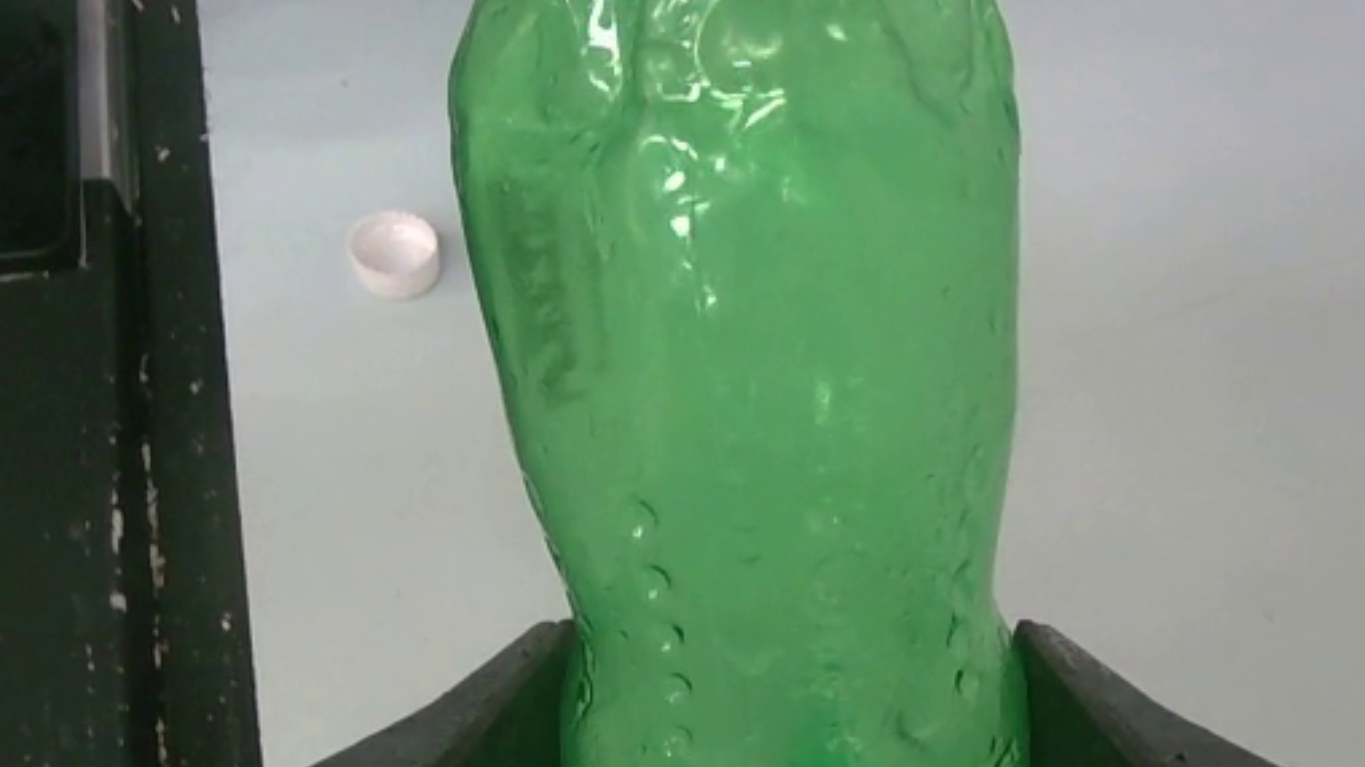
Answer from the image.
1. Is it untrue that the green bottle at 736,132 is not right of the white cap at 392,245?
Yes.
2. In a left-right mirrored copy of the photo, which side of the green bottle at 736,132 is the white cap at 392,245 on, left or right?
Right.
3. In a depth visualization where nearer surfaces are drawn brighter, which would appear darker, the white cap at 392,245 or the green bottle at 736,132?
The white cap.
